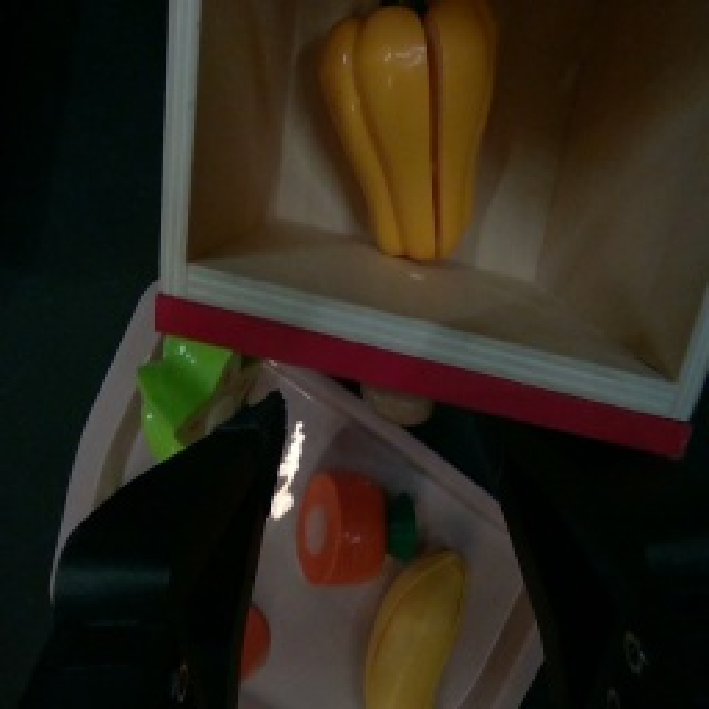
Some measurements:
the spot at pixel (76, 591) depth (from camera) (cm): 6.9
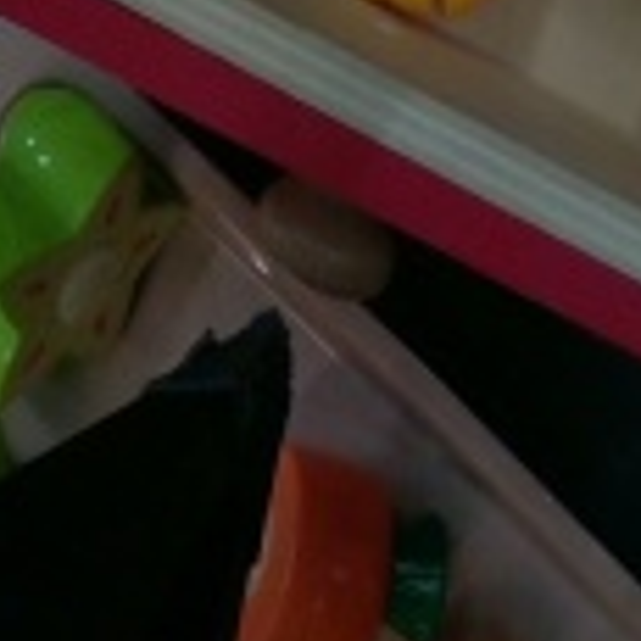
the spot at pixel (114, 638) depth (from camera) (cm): 8.4
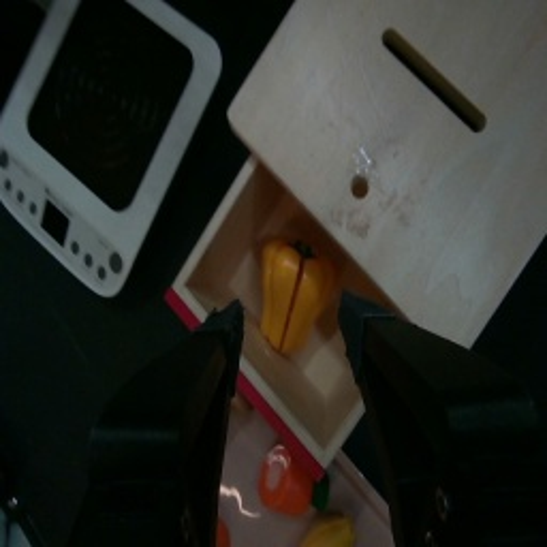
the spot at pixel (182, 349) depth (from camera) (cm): 10.0
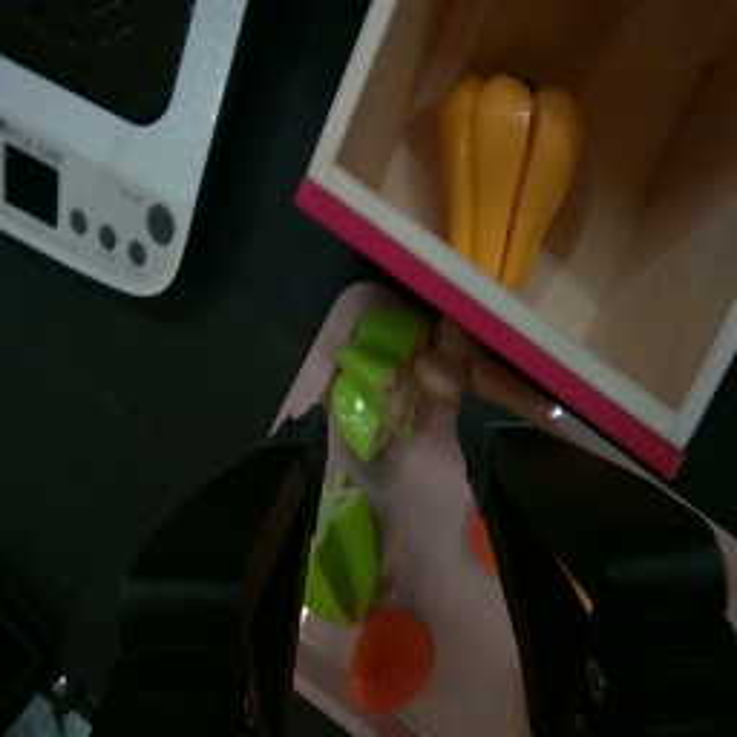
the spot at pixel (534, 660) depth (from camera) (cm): 10.0
